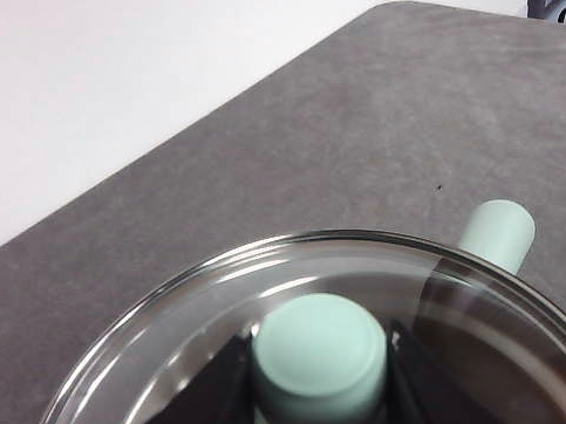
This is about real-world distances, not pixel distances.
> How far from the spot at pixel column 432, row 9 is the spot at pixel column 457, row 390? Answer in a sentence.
The spot at pixel column 457, row 390 and the spot at pixel column 432, row 9 are 29.7in apart.
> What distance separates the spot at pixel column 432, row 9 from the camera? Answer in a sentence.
Looking through the camera, the spot at pixel column 432, row 9 is about 29.4in away.
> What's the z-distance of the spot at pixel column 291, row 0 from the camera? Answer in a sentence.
From the viewpoint of this photo, the spot at pixel column 291, row 0 is 25.6in away.
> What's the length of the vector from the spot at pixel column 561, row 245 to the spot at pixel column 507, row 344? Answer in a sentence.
A string stretched from the spot at pixel column 561, row 245 to the spot at pixel column 507, row 344 would measure 10.3in.
